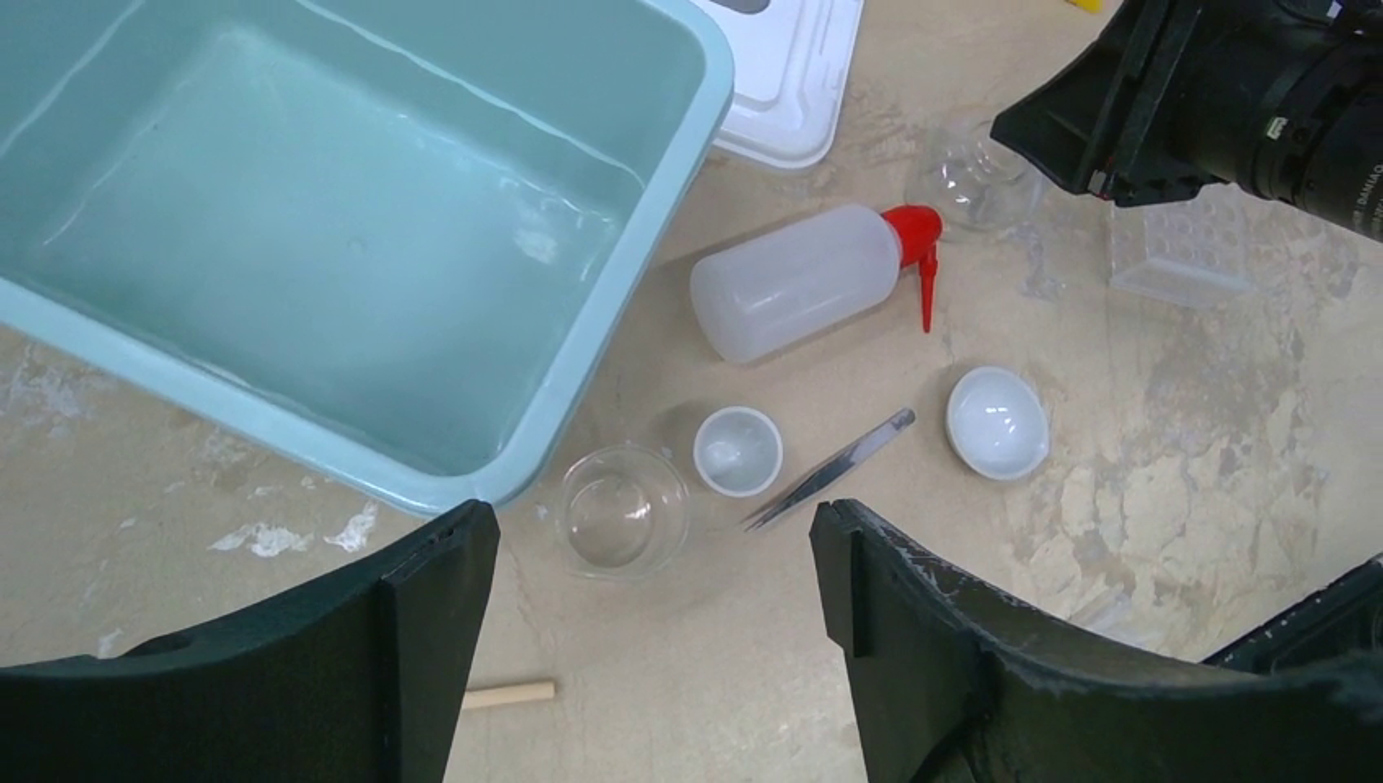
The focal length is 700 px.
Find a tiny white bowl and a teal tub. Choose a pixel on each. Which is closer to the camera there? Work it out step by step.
Tiny white bowl: pixel (995, 416), depth ≈ 40.6 cm
Teal tub: pixel (343, 191), depth ≈ 36.5 cm
Depths: 36.5 < 40.6
Answer: teal tub
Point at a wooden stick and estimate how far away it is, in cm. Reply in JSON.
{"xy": [535, 692], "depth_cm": 32.5}
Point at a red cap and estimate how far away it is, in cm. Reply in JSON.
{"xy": [914, 221], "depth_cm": 39.3}
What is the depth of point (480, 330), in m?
0.363
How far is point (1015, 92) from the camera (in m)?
0.485
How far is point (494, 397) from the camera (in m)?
0.358
